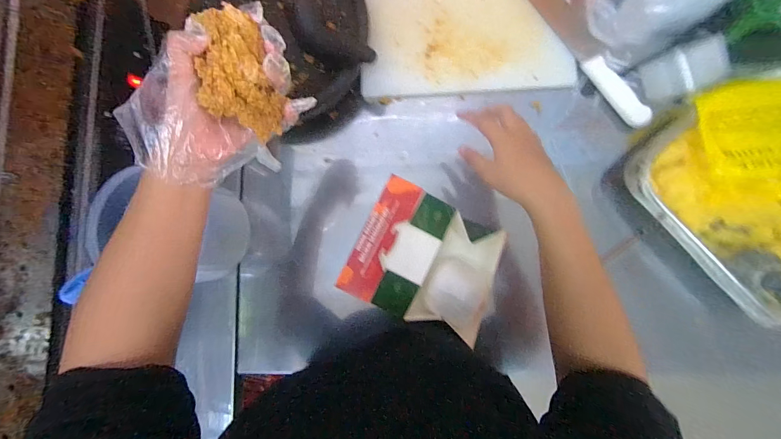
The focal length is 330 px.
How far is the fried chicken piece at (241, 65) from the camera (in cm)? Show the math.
Edge pixels: (210, 8), (263, 143)
Physical size ≈ 13.7 cm
Size in pixels = √((263 - 210)² + (143 - 8)²) = 145 px
Depth = focal length · physical size / size in pixels = 330 · 13.7 / 145 = 31.2 cm
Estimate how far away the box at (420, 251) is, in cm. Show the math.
Edge pixels: (361, 229), (492, 295)
Physical size ≈ 20.8 cm
Size in pixels = √((492 - 361)² + (295 - 229)²) = 147 px
Depth = focal length · physical size / size in pixels = 330 · 20.8 / 147 = 46.7 cm
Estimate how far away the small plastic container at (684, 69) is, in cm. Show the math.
Edge pixels: (642, 87), (728, 51)
Physical size ≈ 13.6 cm
Size in pixels = √((728 - 642)² + (87 - 51)²) = 93 px
Depth = focal length · physical size / size in pixels = 330 · 13.6 / 93 = 48.3 cm
